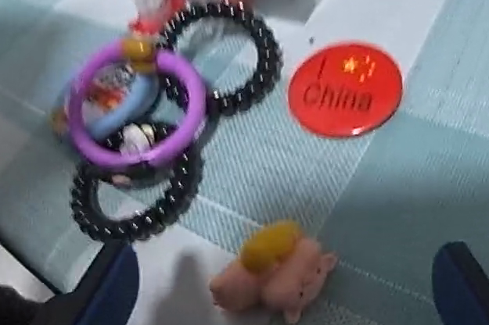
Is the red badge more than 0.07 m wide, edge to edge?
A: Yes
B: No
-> B
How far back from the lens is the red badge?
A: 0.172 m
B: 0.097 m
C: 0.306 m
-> A
